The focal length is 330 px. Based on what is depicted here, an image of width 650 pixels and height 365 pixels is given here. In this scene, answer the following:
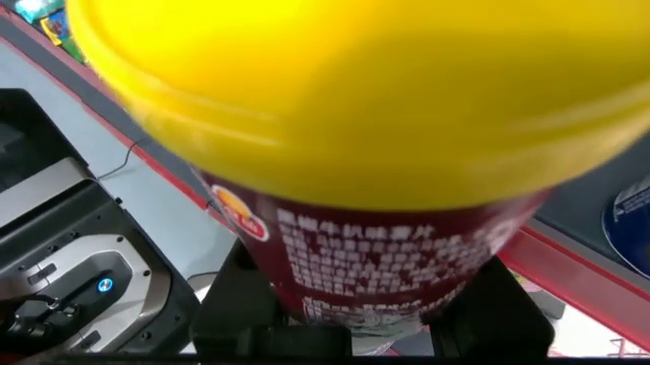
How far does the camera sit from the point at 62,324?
351mm

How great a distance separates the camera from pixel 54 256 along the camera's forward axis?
15.07 inches

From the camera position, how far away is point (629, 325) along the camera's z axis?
0.201m

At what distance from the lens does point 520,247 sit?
21.8 centimetres

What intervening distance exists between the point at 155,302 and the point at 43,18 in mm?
1053

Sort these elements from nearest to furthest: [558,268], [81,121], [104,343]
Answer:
1. [558,268]
2. [104,343]
3. [81,121]

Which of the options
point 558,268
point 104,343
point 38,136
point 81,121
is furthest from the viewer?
point 81,121

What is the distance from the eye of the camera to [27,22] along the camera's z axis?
3.358ft

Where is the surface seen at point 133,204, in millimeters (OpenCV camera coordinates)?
(-742, 80, 1306)

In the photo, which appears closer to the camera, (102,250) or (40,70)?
(102,250)

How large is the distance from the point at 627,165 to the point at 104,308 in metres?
0.485

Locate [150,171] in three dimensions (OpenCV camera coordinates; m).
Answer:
(-0.715, -0.050, 1.385)

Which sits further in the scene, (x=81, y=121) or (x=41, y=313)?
(x=81, y=121)

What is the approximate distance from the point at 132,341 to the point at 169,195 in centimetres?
107.2

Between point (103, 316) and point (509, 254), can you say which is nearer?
point (509, 254)

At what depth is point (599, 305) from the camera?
20.5 centimetres

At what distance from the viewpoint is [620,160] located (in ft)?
0.728

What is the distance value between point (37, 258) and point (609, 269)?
1.747 feet

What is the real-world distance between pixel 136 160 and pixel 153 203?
0.240m

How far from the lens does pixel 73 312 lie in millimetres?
359

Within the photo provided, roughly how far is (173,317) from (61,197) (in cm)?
20.7

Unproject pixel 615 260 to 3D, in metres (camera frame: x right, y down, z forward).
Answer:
(0.168, 0.044, 0.190)

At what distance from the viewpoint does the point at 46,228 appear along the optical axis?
396 mm
